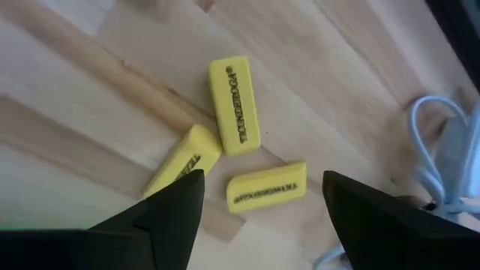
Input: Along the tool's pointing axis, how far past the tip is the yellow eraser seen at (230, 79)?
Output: 3.5 cm
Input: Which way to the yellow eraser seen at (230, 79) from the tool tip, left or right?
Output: left
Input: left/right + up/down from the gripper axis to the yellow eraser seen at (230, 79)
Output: left by 1.6 cm and up by 4.0 cm
